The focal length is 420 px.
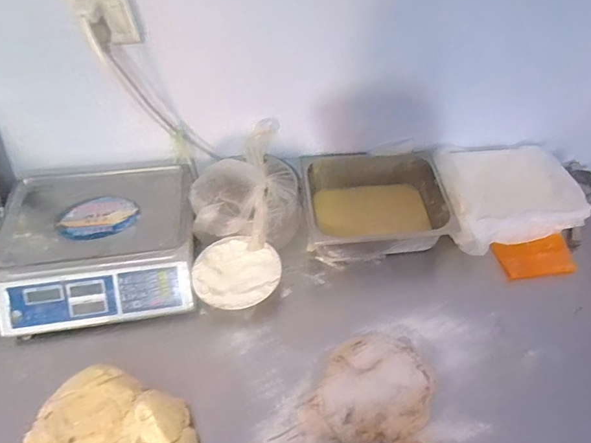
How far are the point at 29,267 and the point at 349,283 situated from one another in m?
0.611

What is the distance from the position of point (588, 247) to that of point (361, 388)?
653 millimetres

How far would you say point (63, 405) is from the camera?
0.694m

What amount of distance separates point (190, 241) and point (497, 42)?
36.97 inches

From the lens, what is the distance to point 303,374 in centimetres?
78.8

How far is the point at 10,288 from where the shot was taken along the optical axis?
84.9 cm

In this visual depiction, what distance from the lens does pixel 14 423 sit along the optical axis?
0.853 meters

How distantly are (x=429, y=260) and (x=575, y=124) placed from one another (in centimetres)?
56.9

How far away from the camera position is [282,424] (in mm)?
741

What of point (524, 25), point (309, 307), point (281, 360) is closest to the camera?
point (281, 360)

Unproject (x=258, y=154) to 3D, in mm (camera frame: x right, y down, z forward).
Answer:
(-76, -150, 978)

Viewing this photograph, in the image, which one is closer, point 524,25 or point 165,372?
point 165,372

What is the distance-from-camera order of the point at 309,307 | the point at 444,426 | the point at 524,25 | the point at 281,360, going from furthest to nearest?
the point at 524,25 → the point at 309,307 → the point at 281,360 → the point at 444,426

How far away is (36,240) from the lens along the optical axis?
871 millimetres

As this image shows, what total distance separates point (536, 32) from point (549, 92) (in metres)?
0.155

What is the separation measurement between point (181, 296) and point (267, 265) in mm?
176

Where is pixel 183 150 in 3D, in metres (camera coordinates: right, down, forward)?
(-0.239, -0.155, 0.981)

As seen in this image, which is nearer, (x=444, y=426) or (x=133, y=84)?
(x=444, y=426)

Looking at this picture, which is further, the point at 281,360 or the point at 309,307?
the point at 309,307

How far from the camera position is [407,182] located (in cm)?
102.7

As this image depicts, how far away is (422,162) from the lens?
97.7cm

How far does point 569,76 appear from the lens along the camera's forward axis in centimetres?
97.1

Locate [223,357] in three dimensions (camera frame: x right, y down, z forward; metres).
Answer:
(-0.140, 0.278, 0.874)
